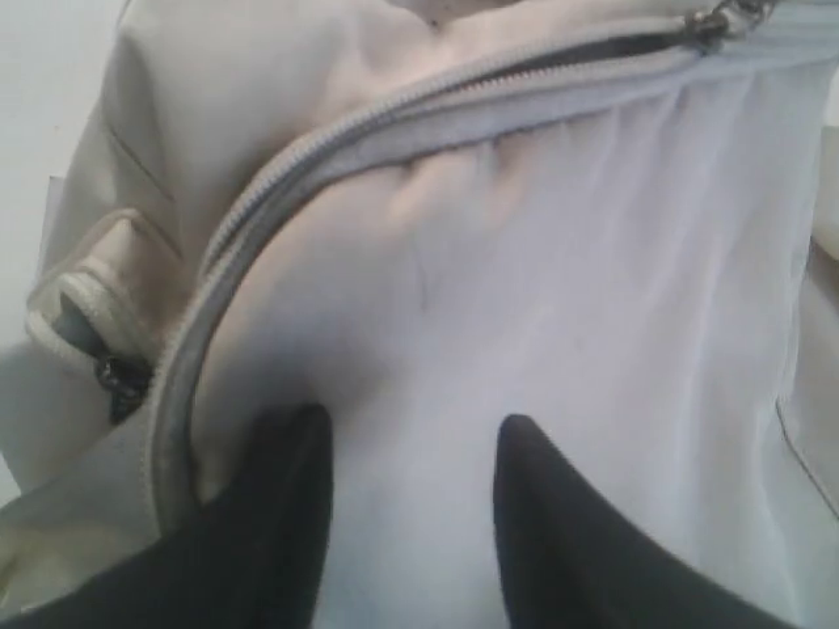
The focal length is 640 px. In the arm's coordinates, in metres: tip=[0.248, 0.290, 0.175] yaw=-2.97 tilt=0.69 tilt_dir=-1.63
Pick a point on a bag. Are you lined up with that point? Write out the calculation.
Bag: at (429, 219)
Going straight down, the gripper lands at: (403, 459)
Gap right in the picture ~ -0.001 m
Gap up in the picture ~ 0.044 m
Picture right, in the arm's axes = (cos(yaw), sin(yaw)) = (cos(-2.97), sin(-2.97)) = (-0.985, -0.171)
Picture up, in the arm's axes = (-sin(yaw), cos(yaw)) = (0.171, -0.985)
Move = gap right * picture right + gap up * picture up = -0.001 * (-0.985, -0.171) + 0.044 * (0.171, -0.985) = (0.009, -0.043) m
Target = tip + move = (0.248, 0.290) + (0.009, -0.043) = (0.257, 0.247) m
Length of the move = sqrt(0.009**2 + (-0.043)**2) = 0.044 m
Lined up (within 0.02 m)? 0.044 >= 0.02, so no
